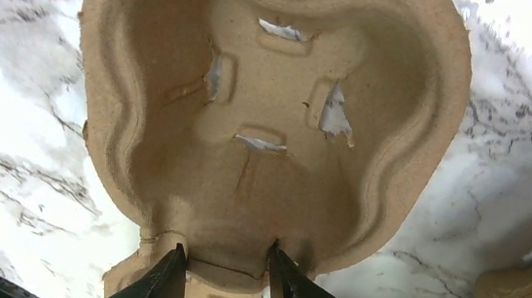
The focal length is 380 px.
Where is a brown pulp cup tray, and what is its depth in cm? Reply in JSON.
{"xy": [213, 147], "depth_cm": 15.6}
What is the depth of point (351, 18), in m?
0.11
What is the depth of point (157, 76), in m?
0.12
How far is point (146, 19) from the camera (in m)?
0.11
